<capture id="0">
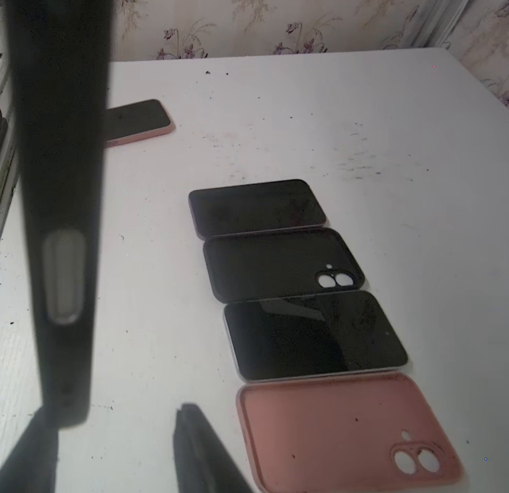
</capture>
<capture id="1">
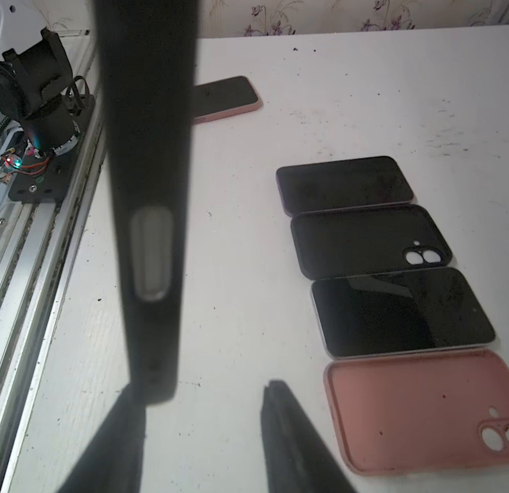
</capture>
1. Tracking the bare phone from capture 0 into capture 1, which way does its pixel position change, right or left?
right
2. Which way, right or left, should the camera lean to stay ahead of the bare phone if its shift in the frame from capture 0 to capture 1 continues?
right
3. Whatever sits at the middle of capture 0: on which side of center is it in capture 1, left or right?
right
